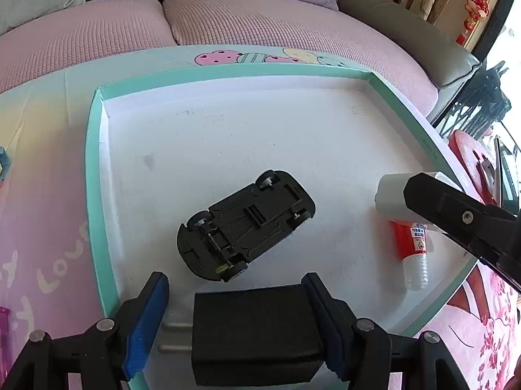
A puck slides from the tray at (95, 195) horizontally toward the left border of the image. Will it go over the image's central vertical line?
no
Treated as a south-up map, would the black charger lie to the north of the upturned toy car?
yes
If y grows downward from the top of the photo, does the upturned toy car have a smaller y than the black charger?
yes
